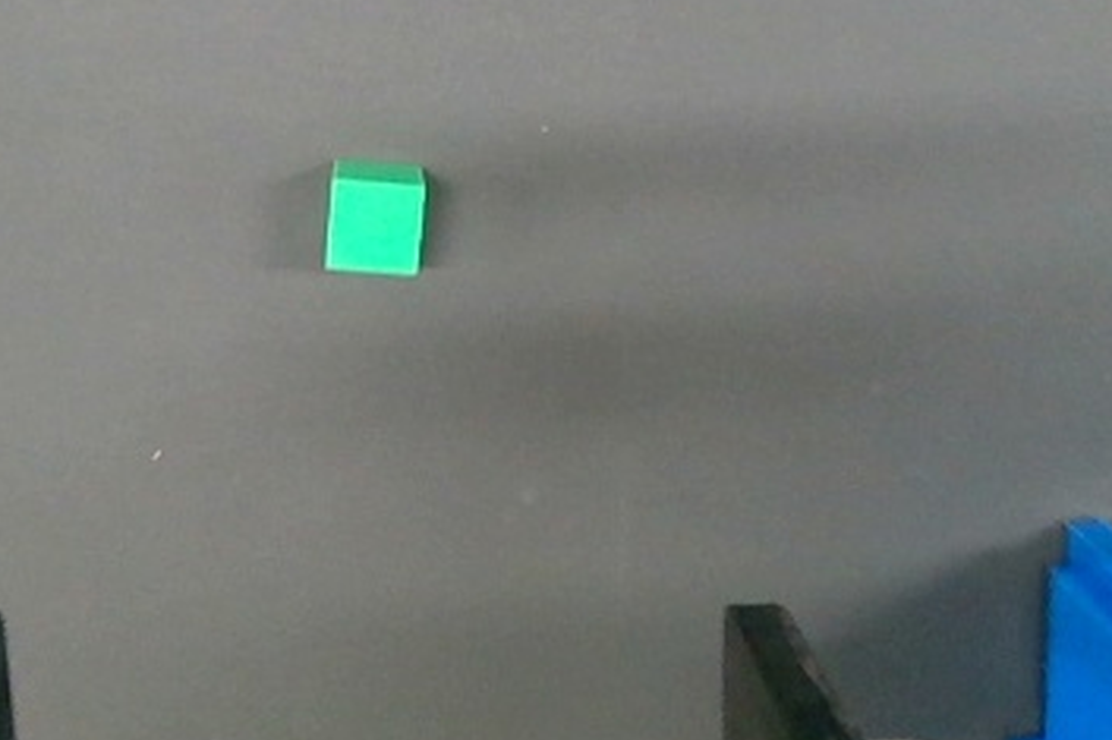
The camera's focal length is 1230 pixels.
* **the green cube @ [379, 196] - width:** 3.6 centimetres
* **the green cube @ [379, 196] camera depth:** 46.6 centimetres
